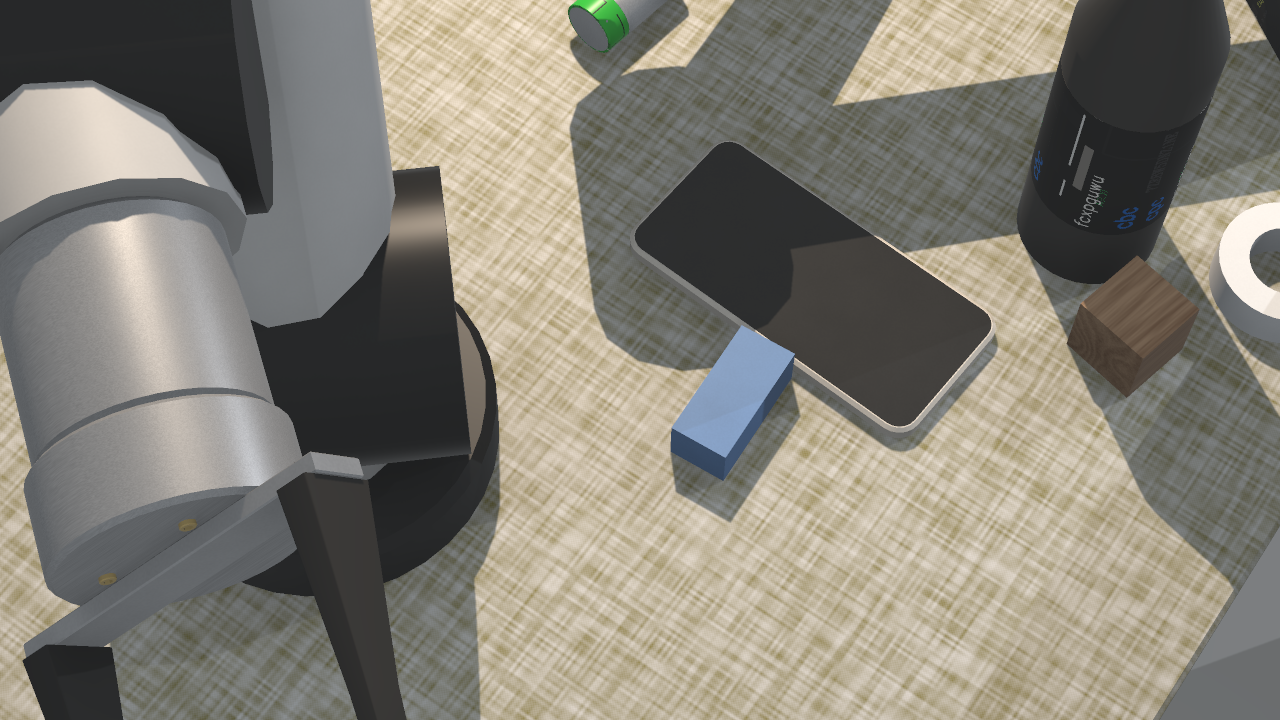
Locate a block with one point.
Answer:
[732,402]

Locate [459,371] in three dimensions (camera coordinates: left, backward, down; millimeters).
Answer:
(64, -847, 4)

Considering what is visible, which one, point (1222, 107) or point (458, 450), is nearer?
point (458, 450)

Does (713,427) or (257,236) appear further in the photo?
(713,427)

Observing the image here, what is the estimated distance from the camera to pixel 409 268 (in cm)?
84.1

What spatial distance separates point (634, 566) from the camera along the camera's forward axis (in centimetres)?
94.7

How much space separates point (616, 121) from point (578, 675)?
0.257m

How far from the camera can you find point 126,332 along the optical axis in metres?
0.649

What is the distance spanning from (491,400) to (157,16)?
0.998 feet

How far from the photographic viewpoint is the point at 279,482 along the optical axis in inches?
24.76

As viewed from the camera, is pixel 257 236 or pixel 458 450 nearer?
pixel 257 236

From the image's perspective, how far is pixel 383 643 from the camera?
24.26 inches

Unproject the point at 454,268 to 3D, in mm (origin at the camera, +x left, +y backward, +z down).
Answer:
(78, -1011, -39)

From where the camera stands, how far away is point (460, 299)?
3.294 feet

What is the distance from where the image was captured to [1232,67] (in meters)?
1.064

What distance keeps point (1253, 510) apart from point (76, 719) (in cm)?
50.1

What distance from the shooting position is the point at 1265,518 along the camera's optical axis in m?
0.960

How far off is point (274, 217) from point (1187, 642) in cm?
39.3
